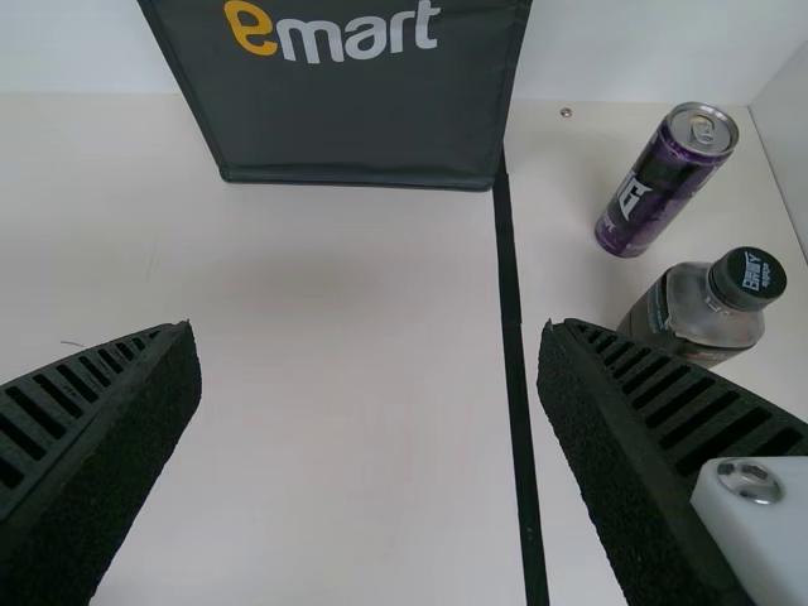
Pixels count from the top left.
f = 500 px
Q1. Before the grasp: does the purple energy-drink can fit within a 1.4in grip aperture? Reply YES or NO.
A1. NO

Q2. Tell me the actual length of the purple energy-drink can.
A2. At its longest, the purple energy-drink can measures roughly 6.0in.

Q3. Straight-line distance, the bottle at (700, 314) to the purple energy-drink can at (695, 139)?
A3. The straight-line distance between the bottle at (700, 314) and the purple energy-drink can at (695, 139) is 5.5in.

